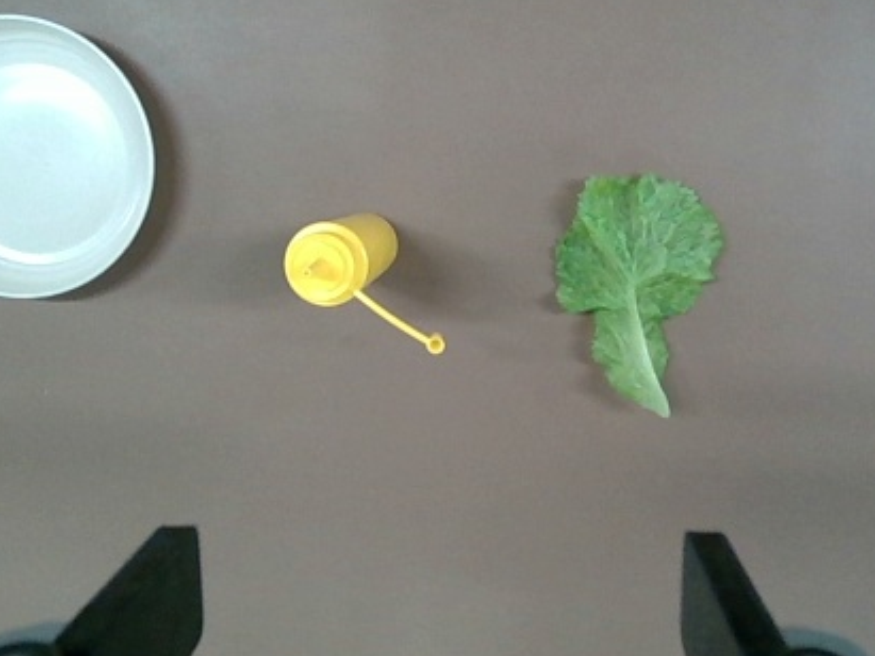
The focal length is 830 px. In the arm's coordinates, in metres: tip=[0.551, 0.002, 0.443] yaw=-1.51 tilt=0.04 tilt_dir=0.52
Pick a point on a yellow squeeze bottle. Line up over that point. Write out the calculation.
Yellow squeeze bottle: at (335, 258)
Spot straight below the gripper: (494, 284)
Error right in the image ≈ -0.085 m
Error up in the image ≈ 0.033 m
Image right, in the arm's axes = (cos(yaw), sin(yaw)) = (cos(-1.51), sin(-1.51)) = (0.061, -0.998)
Image up, in the arm's axes = (-sin(yaw), cos(yaw)) = (0.998, 0.061)
Move = error right × image right + error up × image up = -0.085 × (0.061, -0.998) + 0.033 × (0.998, 0.061) = (0.028, 0.087) m
New position = tip + move = (0.551, 0.002) + (0.028, 0.087) = (0.579, 0.089) m
Length of the move = √(0.028² + 0.087²) = 0.091 m
Already lined up (within 0.02 m)? 0.091 ≥ 0.02, so no
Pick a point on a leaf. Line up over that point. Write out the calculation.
Leaf: at (641, 246)
Spot straight below the gripper: (494, 284)
Error right in the image ≈ 0.105 m
Error up in the image ≈ 0.029 m
Image right, in the arm's axes = (cos(yaw), sin(yaw)) = (cos(-1.51), sin(-1.51)) = (0.061, -0.998)
Image up, in the arm's axes = (-sin(yaw), cos(yaw)) = (0.998, 0.061)
Move = error right × image right + error up × image up = 0.105 × (0.061, -0.998) + 0.029 × (0.998, 0.061) = (0.035, -0.103) m
New position = tip + move = (0.551, 0.002) + (0.035, -0.103) = (0.586, -0.101) m
Length of the move = √(0.035² + (-0.103)²) = 0.109 m
Already lined up (within 0.02 m)? 0.109 ≥ 0.02, so no
